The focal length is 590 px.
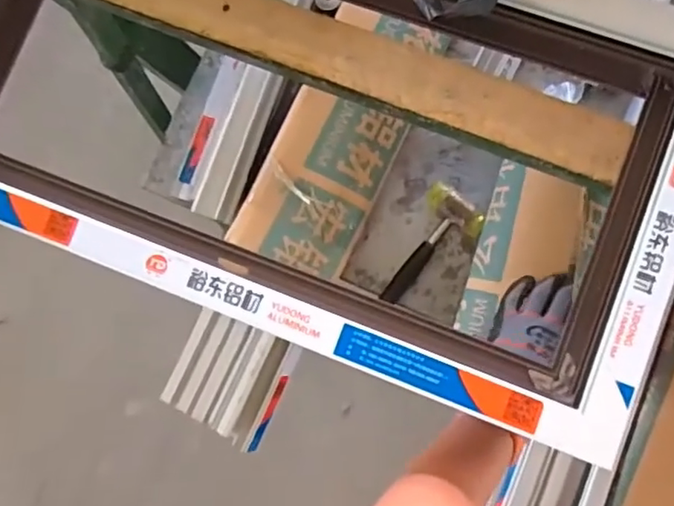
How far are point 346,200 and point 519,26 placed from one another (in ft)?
0.887

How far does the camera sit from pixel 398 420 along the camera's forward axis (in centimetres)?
133.8

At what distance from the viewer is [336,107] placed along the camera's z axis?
2.197 ft

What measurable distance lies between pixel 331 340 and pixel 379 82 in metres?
0.233

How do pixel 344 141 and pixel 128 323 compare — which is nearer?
pixel 344 141

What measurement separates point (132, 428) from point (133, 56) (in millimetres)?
1000

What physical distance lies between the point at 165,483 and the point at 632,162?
1345mm

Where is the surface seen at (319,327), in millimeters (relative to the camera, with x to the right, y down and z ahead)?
(-11, 54, 445)

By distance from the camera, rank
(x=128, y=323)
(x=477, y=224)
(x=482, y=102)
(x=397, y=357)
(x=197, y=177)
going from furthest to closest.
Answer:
(x=128, y=323) > (x=197, y=177) > (x=477, y=224) > (x=482, y=102) > (x=397, y=357)

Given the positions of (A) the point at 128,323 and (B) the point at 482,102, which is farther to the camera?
(A) the point at 128,323

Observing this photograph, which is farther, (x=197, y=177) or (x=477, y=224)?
(x=197, y=177)

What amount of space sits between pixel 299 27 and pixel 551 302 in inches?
13.60

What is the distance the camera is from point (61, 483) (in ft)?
4.933

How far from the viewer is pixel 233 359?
707 millimetres

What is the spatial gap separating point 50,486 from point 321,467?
65.0 cm

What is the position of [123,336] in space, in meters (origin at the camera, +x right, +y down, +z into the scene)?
(-0.476, 0.187, 1.431)

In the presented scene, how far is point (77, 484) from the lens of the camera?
1499mm

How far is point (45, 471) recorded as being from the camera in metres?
1.520

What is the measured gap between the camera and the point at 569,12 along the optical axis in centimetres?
43.6

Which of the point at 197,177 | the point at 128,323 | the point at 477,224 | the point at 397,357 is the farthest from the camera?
the point at 128,323

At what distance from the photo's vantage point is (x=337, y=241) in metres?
0.669

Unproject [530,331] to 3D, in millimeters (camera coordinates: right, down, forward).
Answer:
(180, 71, 532)

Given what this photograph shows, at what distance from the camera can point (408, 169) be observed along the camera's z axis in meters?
0.714
